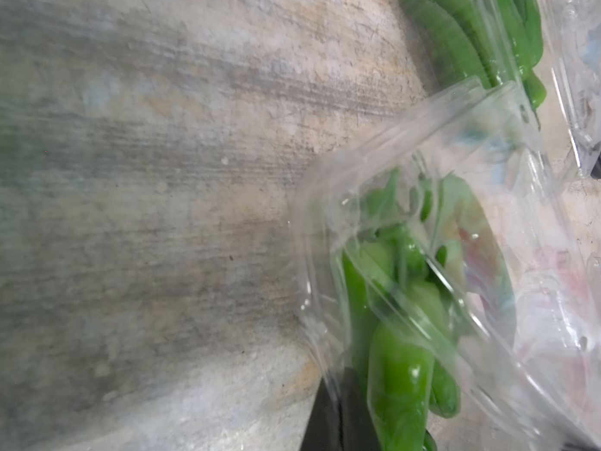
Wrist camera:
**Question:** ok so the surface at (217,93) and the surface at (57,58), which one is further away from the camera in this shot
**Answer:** surface at (217,93)

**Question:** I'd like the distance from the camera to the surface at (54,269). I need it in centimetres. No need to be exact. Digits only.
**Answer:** 11

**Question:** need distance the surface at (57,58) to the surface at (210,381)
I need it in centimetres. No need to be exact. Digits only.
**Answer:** 12

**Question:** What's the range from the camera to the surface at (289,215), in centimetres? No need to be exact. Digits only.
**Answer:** 14

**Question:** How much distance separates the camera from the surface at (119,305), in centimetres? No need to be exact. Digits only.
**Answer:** 11

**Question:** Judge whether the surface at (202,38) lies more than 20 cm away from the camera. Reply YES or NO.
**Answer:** NO

